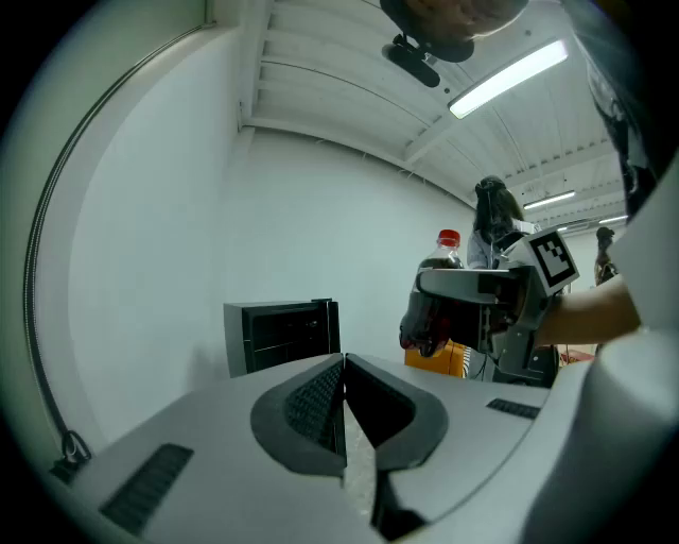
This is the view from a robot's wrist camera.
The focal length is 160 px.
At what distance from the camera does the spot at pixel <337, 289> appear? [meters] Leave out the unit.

1.456

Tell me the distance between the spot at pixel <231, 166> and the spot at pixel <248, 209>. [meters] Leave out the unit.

0.488

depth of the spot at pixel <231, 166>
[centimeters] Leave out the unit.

113.1

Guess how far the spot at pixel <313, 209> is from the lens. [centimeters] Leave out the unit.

143.7

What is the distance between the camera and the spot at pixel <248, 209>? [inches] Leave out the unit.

47.2

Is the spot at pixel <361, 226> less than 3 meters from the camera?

yes

